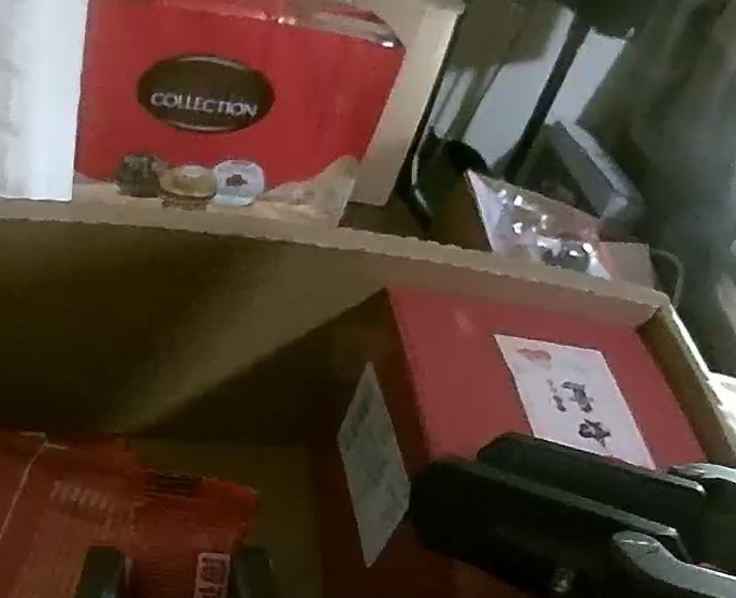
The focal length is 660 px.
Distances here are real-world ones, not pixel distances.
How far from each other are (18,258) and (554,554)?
0.556ft

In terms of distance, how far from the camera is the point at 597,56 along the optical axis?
1.136m

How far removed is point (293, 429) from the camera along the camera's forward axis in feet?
0.879

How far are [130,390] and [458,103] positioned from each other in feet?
3.418

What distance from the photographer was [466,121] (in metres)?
1.190

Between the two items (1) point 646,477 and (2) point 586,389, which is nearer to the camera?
(1) point 646,477

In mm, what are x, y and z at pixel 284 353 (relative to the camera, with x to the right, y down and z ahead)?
(-30, 20, 236)

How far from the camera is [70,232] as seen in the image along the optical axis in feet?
0.597

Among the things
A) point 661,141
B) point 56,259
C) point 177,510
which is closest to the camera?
point 177,510

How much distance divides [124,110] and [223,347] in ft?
1.272

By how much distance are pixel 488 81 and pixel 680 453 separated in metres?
1.026

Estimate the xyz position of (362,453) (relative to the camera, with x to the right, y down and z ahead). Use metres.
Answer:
(-0.001, 0.053, 0.224)

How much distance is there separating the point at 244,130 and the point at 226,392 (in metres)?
0.391

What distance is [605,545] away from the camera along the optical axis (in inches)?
3.80

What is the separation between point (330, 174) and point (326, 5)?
165 mm

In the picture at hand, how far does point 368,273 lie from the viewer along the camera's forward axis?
218 millimetres

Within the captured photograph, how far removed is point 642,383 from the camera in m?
0.236

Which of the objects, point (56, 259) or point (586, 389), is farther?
point (586, 389)

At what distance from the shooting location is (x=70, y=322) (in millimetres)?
203

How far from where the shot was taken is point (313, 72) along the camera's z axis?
21.99 inches

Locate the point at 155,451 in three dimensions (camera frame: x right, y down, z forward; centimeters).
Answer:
(-8.5, 6.1, 25.2)

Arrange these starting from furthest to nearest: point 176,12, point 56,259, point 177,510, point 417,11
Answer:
point 417,11, point 176,12, point 56,259, point 177,510
